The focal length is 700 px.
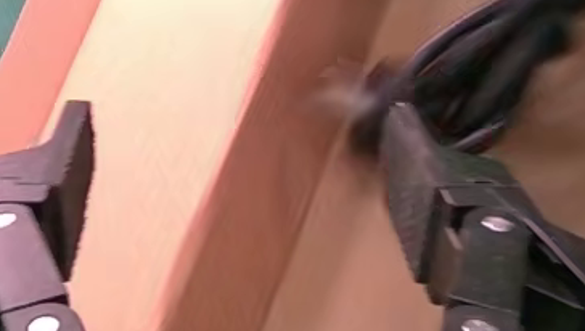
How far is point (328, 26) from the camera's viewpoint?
304mm

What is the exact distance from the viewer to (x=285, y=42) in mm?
284

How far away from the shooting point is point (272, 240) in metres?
0.298

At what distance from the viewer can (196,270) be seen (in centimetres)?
26.7

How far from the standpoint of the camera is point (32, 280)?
109 mm

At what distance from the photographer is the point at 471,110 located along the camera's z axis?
265mm

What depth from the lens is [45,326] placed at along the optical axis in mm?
100
